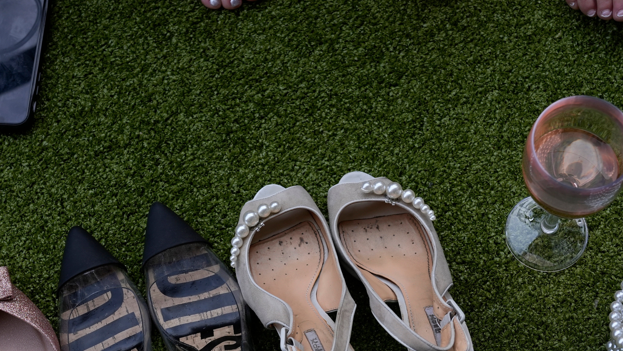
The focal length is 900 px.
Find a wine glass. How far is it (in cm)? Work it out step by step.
Pixel: (569, 178)
Edges: (531, 267), (601, 99)
Size in pixels = √((601 - 531)² + (267 - 99)²) = 182 px
Real size ≈ 15.0 cm
Depth = focal length × real size / size in pixels = 900 × 15.0 / 182 = 74.2 cm
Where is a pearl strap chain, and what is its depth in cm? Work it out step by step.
Pixel: (398, 194)
Edges: (366, 181), (434, 211)
Size in pixels = √((434 - 366)² + (211 - 181)²) = 74 px
Real size ≈ 6.6 cm
Depth = focal length × real size / size in pixels = 900 × 6.6 / 74 = 80.3 cm
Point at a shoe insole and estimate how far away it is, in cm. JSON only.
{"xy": [296, 288], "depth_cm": 82.1}
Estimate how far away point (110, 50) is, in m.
0.935
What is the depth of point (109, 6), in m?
0.947
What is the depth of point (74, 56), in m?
0.935
